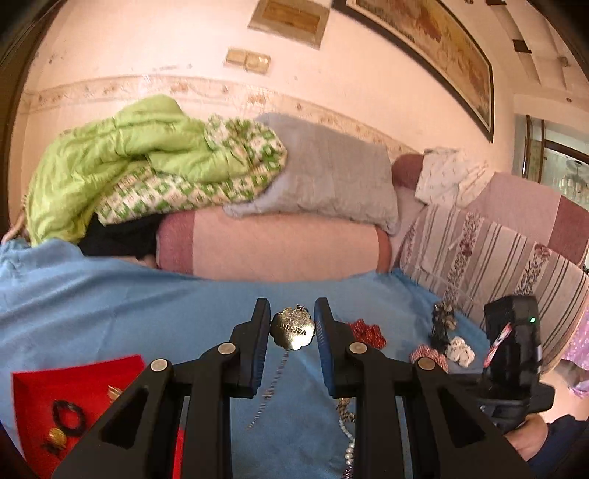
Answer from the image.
So how far is point (x=137, y=296) from point (x=476, y=255)? Use cm. Answer: 93.4 cm.
how far away is point (x=408, y=164) from the camera in this shot
Use cm. Answer: 93.7 cm.
Looking at this photo, is point (x=329, y=74) or point (x=218, y=351) farther from where the picture was taken? Answer: Point (x=329, y=74).
How far does point (x=471, y=239) sit from point (x=218, y=351)? Use cm. Answer: 79.1 cm.
Which is at a greater distance from the camera, point (x=137, y=296) or point (x=476, y=255)? Answer: Point (x=476, y=255).
For the log: distance between point (x=329, y=74) and point (x=408, y=164)? Use cm. Answer: 55.7 cm.
How far does the camera sit from point (x=314, y=242)? Use cm. Answer: 68.5 cm.
